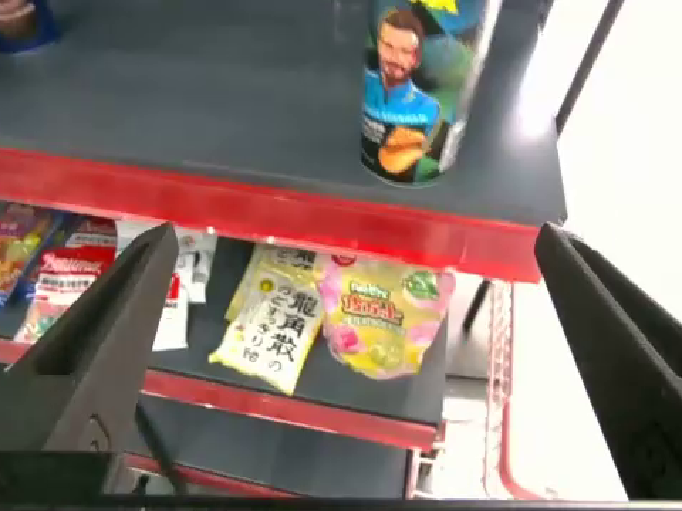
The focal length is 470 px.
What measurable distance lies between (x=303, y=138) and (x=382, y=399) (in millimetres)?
431

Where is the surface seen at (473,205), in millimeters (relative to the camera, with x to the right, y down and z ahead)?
(83, -32, 298)

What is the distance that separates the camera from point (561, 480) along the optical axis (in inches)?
15.58

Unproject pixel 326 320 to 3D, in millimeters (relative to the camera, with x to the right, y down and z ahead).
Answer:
(-23, 88, 633)

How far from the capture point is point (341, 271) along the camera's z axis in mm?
580

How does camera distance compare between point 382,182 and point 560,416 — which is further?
point 560,416

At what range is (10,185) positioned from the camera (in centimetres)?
33.8

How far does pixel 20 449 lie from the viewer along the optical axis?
0.06m

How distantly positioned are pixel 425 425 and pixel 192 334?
0.36m

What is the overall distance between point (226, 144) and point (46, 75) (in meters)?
0.20

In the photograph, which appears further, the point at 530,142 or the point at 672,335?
the point at 530,142

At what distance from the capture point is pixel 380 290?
56.8 centimetres

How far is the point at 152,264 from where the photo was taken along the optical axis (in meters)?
0.10

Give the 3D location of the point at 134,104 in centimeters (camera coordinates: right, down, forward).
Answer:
(-16.6, -12.1, 36.1)

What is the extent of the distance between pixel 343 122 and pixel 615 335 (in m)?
0.29

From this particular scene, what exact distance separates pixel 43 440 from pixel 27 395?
11 mm

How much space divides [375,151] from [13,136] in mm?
266

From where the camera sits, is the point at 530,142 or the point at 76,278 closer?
the point at 530,142

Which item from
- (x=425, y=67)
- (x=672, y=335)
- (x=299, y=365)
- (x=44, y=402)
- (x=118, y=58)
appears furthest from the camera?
(x=299, y=365)

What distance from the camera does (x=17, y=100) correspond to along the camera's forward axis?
1.181ft

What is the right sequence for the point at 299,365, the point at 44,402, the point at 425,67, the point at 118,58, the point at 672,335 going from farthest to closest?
the point at 299,365 > the point at 118,58 > the point at 425,67 > the point at 672,335 > the point at 44,402

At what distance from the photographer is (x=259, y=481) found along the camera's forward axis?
0.94 m

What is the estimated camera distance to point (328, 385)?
25.90 inches
